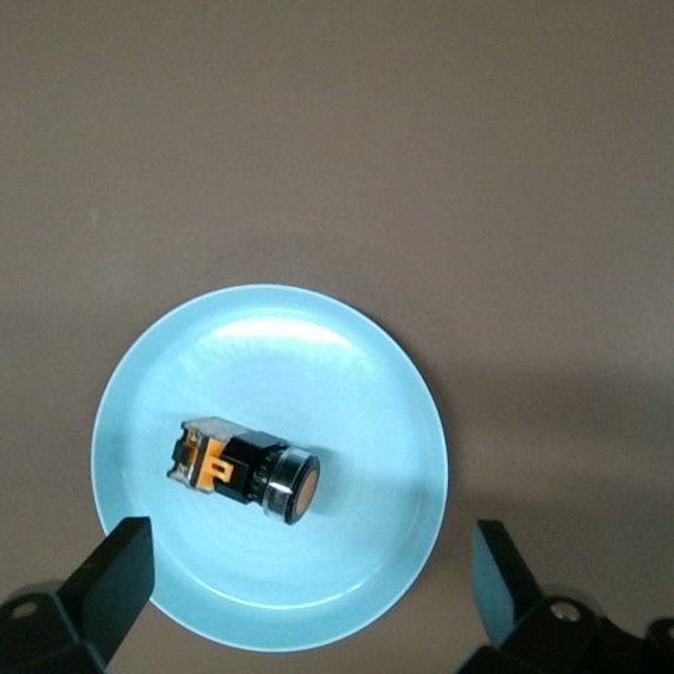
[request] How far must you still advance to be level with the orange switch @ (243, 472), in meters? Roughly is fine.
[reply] 0.09 meters
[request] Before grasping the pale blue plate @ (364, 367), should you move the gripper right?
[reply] yes
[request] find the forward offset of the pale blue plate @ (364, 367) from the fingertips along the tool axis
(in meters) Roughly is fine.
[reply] 0.11 meters
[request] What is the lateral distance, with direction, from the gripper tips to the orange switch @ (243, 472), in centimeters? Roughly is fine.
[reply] 4 centimeters left
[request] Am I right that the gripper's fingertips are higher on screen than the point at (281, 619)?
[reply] yes
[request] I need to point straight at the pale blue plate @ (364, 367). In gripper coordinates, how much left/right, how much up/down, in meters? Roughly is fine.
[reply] 0.02 meters right / 0.04 meters up
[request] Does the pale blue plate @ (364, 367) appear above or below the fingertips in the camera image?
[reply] above
